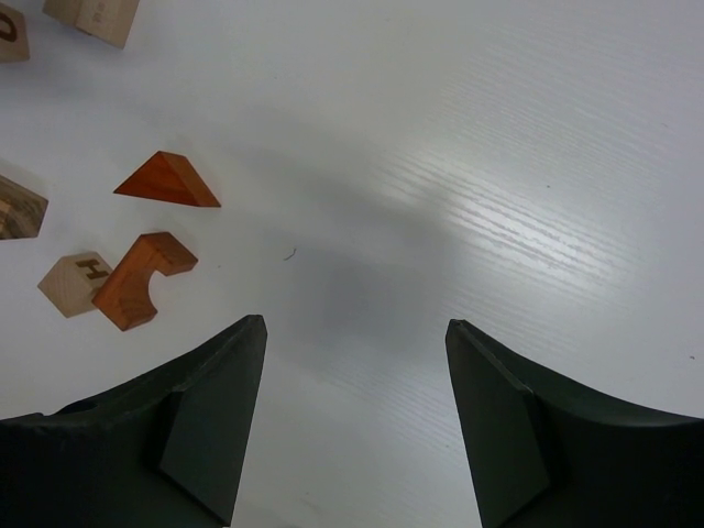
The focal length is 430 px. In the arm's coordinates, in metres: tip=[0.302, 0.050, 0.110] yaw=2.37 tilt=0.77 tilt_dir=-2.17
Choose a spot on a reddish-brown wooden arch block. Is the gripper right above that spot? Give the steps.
Reddish-brown wooden arch block: at (123, 299)
Where the gripper would land: (385, 284)
Offset right in the picture ≈ -0.165 m
Offset up in the picture ≈ -0.010 m
Picture right, in the arm's axes = (cos(yaw), sin(yaw)) = (cos(2.37), sin(2.37)) = (-0.717, 0.697)
Picture up, in the arm's axes = (-sin(yaw), cos(yaw)) = (-0.697, -0.717)
Move = offset right × picture right + offset up × picture up = -0.165 × (-0.717, 0.697) + (-0.010) × (-0.697, -0.717) = (0.125, -0.108) m
Goal = tip + move = (0.302, 0.050) + (0.125, -0.108) = (0.427, -0.058) m
Length of the move = √(0.125² + (-0.108)²) = 0.165 m
Lined up (within 0.02 m)? 0.165 ≥ 0.02, so no
